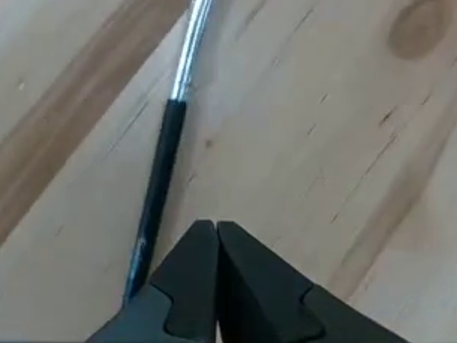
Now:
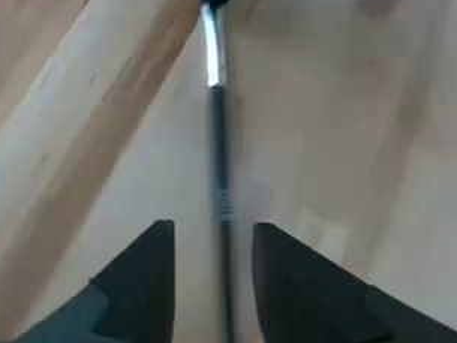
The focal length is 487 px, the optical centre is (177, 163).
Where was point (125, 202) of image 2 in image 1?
[35, 258]
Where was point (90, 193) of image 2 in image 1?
out of view
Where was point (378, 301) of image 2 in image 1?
on the gripper
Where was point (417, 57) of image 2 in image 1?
[435, 123]
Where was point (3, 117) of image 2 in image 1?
out of view
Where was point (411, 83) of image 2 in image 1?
[418, 155]
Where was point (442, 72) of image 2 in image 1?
out of view
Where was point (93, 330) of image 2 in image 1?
on the gripper
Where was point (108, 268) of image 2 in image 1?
on the gripper
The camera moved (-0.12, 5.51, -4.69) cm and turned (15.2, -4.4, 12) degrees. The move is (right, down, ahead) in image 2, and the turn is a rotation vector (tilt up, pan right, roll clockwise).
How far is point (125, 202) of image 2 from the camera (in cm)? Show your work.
In image 1: (35, 258)
Lens distortion: small
With the camera's turn undone = (35, 258) rotated by (-15.2, 4.4, -12) degrees = (101, 426)
Parallax in y = 426 - 202 = 224 px
Pixels from centre = 426 - 163 = 263 px
Depth = (focal length · move down - pixels from centre · move ahead) / parallax = (487 · 5.51 - 263 · (-4.69)) / 224 = (2683.37 - (-1233.47)) / 224 = 3916.84 / 224 = 17.5 cm
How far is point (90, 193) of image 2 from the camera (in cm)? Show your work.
In image 1: out of view, so can't triangulate
Depth by eye ≈ 17.5 cm
